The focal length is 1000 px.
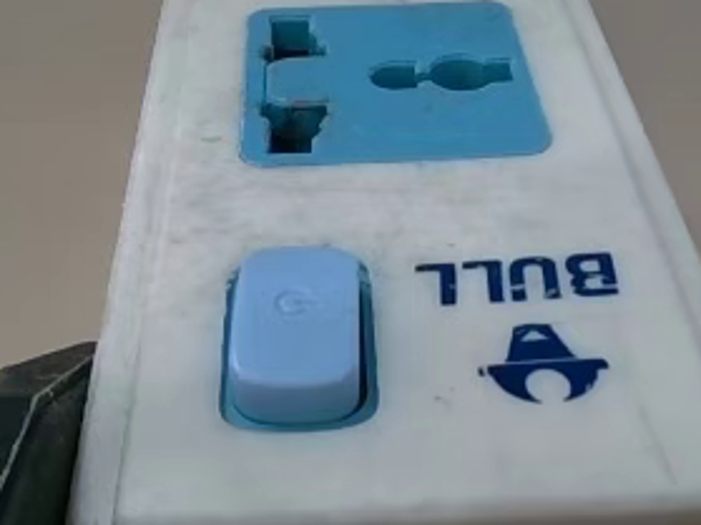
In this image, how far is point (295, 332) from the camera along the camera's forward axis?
0.253 feet

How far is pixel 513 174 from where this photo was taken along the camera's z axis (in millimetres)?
97

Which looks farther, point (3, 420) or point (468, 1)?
point (468, 1)

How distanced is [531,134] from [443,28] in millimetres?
23

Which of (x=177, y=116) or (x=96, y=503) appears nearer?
(x=96, y=503)

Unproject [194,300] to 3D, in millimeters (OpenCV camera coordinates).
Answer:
(-13, 3, 85)

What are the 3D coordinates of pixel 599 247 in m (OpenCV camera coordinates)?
(0.022, -0.001, 0.089)

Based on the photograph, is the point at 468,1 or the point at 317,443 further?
the point at 468,1

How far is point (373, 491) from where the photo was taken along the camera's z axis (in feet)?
0.230

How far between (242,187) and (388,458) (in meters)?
0.035

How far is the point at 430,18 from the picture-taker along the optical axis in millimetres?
119

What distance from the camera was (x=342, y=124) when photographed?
0.103 meters

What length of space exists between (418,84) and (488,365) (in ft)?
0.141

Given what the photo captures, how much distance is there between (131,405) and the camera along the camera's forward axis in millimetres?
76

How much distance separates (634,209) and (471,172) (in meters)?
0.016

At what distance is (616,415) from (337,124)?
0.145ft

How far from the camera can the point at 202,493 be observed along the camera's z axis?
0.070 metres

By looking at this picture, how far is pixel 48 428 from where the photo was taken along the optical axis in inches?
2.87

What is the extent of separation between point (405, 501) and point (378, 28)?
2.57 inches

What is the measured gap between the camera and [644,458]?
7.2 centimetres

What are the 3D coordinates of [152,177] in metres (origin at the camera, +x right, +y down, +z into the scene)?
(-0.020, -0.008, 0.099)
